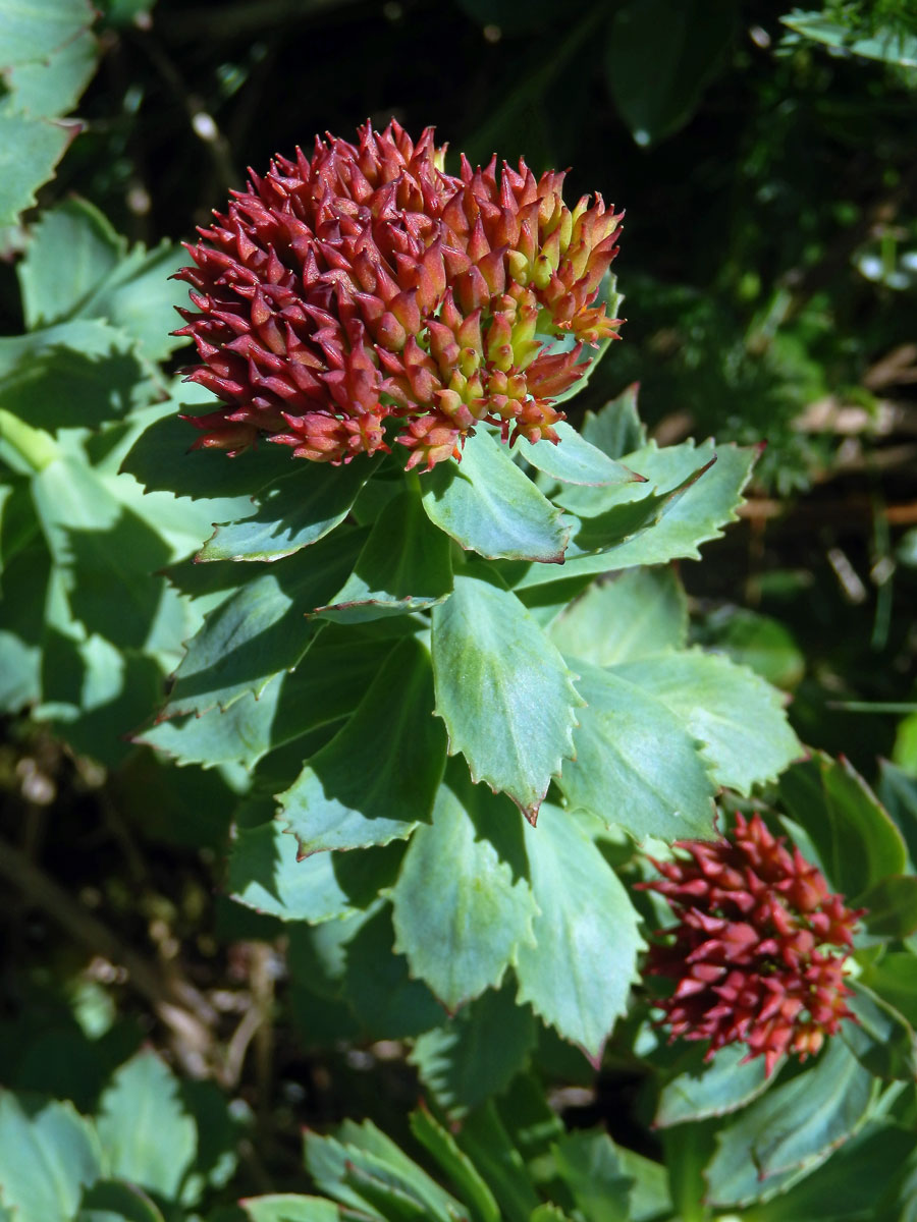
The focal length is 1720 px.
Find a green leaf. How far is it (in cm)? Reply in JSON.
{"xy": [577, 935], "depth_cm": 21.5}
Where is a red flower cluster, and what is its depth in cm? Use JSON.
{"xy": [391, 300], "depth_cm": 17.8}
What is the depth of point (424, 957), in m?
0.211
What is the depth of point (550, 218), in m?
0.187
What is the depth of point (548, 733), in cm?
19.1
